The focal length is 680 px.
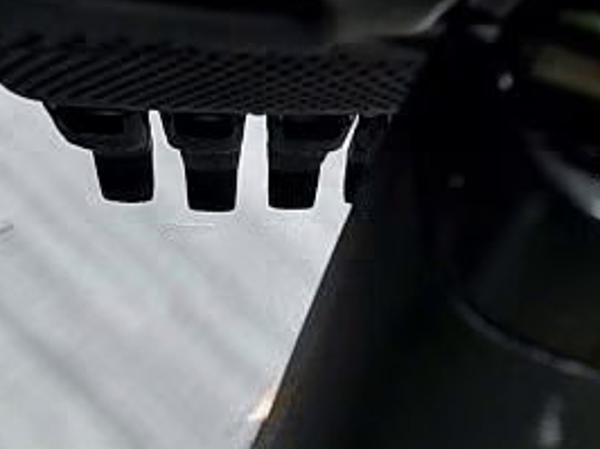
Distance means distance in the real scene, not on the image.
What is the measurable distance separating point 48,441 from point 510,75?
0.727m

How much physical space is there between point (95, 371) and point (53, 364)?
0.160 feet

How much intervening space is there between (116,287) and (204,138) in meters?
0.783

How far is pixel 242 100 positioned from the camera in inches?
3.36

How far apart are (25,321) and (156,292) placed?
0.587 ft

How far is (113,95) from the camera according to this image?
0.088 metres

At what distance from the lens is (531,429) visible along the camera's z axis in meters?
0.057

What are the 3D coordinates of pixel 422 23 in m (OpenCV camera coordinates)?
(0.010, -0.016, 0.058)

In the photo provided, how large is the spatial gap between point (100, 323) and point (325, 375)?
2.633 ft

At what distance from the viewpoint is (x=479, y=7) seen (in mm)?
56

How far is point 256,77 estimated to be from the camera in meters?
0.078

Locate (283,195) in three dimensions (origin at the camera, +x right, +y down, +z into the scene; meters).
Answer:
(-0.004, -0.006, 0.162)

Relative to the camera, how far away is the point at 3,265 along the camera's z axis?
807 mm

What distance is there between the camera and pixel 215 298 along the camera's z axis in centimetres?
94.1

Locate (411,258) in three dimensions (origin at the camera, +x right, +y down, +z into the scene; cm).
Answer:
(0.9, 0.3, 5.6)

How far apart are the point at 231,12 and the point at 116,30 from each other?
12 millimetres

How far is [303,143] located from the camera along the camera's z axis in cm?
13.0

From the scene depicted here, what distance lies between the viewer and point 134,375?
79.2cm
